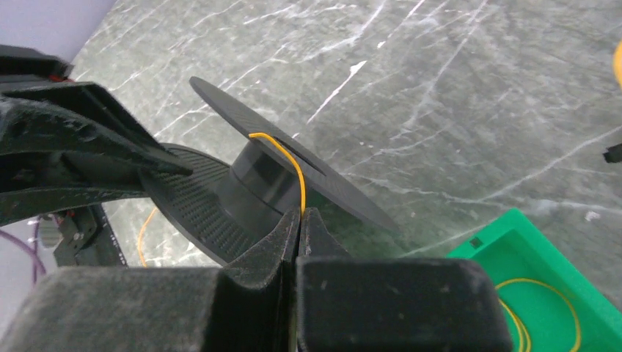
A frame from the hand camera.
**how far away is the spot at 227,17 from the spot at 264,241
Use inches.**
18

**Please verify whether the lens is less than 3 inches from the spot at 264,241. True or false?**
False.

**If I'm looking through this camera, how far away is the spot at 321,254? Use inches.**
3

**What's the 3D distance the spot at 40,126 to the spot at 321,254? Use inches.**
5

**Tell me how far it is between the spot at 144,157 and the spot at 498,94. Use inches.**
12

